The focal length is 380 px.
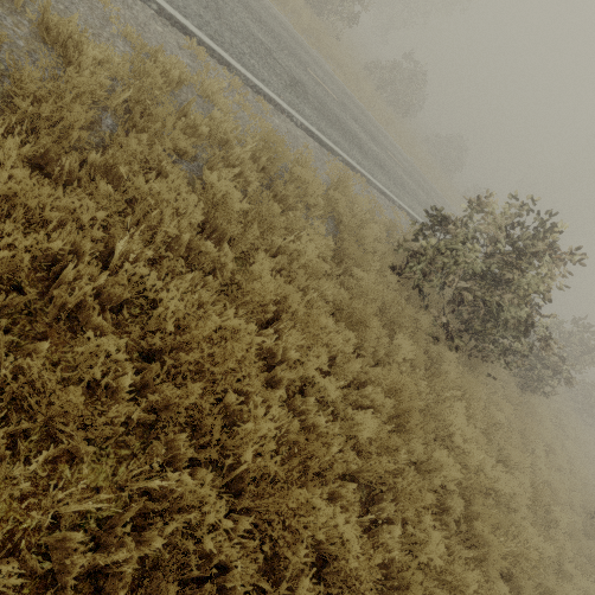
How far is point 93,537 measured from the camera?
2.38 metres

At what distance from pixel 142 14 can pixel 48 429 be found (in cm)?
642

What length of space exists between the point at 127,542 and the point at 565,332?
79.0 feet

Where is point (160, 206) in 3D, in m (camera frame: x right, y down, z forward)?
(-1.33, -0.87, 3.65)

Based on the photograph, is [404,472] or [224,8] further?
[224,8]

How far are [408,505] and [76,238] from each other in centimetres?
469

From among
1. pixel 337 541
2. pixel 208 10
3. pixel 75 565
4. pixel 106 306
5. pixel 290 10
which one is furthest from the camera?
pixel 290 10

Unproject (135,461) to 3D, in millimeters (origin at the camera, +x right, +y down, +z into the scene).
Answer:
(-1223, 1242, 2809)

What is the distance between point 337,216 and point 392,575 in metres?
6.39

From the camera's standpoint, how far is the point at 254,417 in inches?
137

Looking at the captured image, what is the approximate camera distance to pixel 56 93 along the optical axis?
3.61 meters

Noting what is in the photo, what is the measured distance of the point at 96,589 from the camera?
2.26m

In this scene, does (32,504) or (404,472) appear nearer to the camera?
(32,504)

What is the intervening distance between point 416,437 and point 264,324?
9.83 ft

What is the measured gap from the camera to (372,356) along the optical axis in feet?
22.0

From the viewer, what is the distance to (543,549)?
7.74 meters

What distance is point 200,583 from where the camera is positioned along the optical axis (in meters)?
2.74

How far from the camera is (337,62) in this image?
63.4ft

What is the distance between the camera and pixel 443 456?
18.8 feet

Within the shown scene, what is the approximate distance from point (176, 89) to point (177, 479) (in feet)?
17.5

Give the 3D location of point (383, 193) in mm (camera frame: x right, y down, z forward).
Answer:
(2877, -3474, 12908)

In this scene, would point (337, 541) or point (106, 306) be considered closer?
point (106, 306)

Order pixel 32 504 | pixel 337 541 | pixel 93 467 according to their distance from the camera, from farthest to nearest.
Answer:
pixel 337 541
pixel 93 467
pixel 32 504
